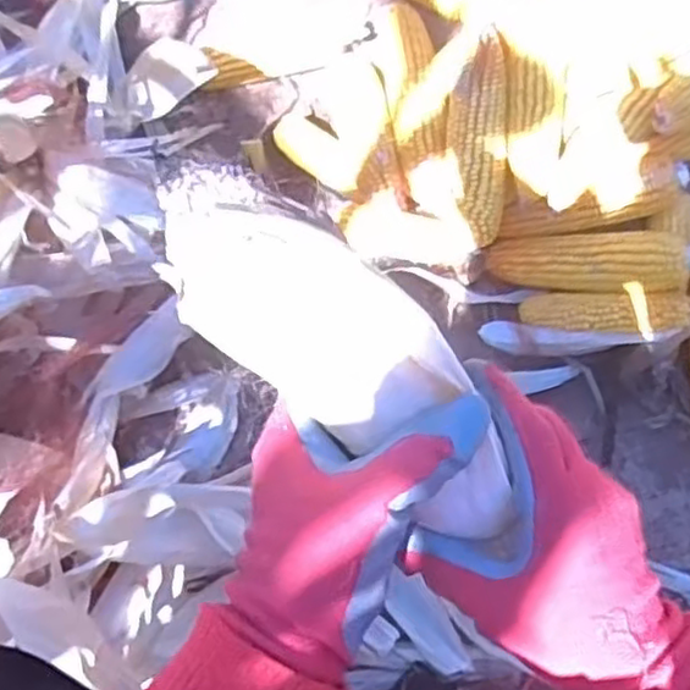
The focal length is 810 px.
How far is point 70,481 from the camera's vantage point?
2.138 ft

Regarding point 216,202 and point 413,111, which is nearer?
point 216,202

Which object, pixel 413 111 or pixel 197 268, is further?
pixel 413 111

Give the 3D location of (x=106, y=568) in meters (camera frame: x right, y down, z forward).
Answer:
(-0.192, 0.181, 0.649)

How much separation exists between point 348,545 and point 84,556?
41.3cm

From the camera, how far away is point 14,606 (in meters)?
0.548

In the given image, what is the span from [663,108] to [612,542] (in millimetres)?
526

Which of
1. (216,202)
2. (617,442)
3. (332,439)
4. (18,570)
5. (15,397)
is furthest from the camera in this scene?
(617,442)

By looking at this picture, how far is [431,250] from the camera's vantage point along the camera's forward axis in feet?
2.721

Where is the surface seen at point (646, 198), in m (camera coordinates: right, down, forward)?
(0.274, -0.133, 0.731)

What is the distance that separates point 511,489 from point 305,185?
1.882ft

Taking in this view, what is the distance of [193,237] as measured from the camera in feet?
0.880

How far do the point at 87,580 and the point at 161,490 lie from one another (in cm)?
9.0

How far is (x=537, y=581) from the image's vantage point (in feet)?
1.018

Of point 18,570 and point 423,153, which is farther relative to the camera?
point 423,153

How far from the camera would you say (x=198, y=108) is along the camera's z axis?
2.935 ft

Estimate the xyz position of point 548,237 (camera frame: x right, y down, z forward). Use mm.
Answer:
(196, -103, 772)

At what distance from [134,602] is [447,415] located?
491 millimetres

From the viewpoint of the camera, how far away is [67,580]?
0.602 metres

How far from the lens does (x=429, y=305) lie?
829 mm

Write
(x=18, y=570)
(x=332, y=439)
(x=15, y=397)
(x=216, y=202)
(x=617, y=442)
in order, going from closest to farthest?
(x=216, y=202), (x=332, y=439), (x=18, y=570), (x=15, y=397), (x=617, y=442)

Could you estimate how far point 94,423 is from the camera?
0.702 m

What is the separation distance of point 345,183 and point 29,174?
307mm
